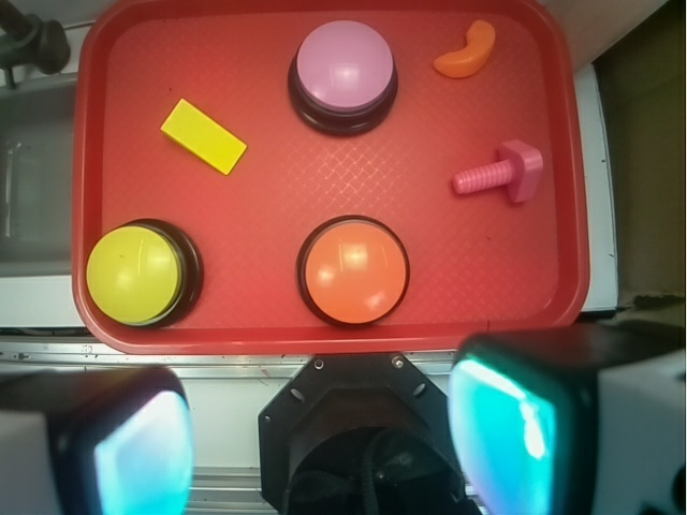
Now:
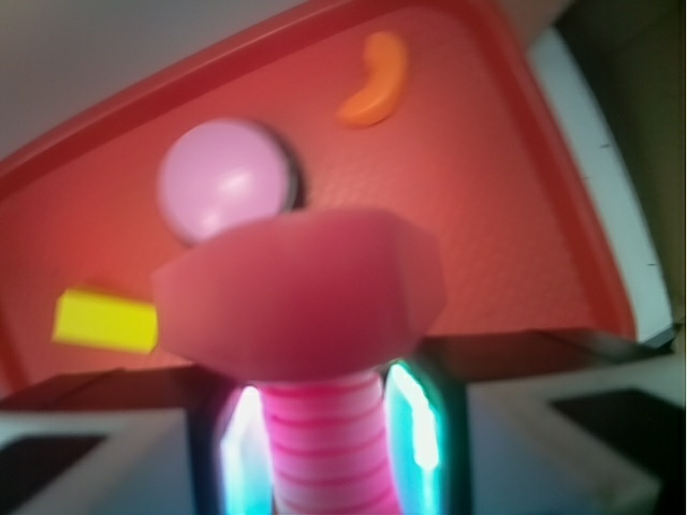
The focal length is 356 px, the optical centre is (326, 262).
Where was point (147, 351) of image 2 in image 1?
[226, 173]
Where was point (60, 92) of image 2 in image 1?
out of view
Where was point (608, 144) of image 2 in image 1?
[605, 160]
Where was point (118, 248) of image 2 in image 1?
[232, 90]
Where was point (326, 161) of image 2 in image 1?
[413, 90]
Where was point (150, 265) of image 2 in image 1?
[253, 111]
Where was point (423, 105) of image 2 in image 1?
[492, 81]
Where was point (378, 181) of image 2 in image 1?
[444, 118]
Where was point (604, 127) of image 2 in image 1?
[608, 148]
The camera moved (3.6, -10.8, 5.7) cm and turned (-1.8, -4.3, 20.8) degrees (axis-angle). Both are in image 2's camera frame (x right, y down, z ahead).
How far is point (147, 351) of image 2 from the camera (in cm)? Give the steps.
In image 1: (226, 173)
Lens distortion: small
Without the rotation = (226, 173) rotated by (1.8, 4.3, -20.8) degrees = (227, 199)
Parallax in y = 199 - 351 = -152 px
Pixels from centre = 199 - 262 = -63 px
Depth = (focal length · move down - pixels from centre · move ahead) / parallax = (356 · (-10.8) - (-63) · 5.7) / (-152) = (-3844.8 - (-359.1)) / (-152) = -3485.7 / (-152) = 22.9 cm
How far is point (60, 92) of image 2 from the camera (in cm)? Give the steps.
In image 1: out of view, so can't triangulate
Depth by eye ≈ 22.8 cm
